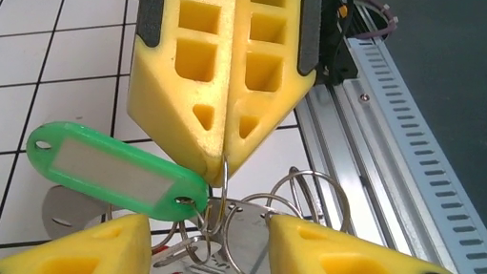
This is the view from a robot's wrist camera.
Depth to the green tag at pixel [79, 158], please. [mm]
91 millimeters
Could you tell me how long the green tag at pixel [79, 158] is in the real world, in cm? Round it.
5 centimeters
